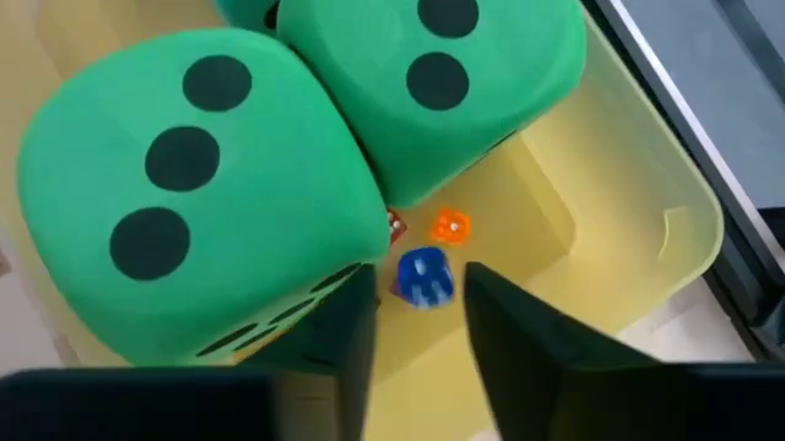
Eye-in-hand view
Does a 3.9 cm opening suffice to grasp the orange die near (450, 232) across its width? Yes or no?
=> yes
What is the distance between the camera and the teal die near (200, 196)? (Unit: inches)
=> 3.9
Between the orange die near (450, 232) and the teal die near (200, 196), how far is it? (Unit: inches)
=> 4.6
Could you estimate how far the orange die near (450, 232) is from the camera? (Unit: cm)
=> 18.6
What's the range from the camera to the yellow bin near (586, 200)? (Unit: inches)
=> 7.6
